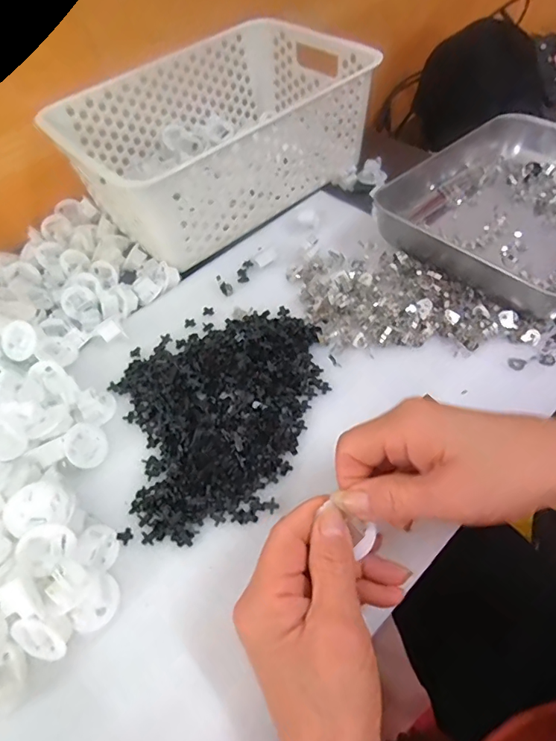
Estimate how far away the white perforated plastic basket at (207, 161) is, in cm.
49.7
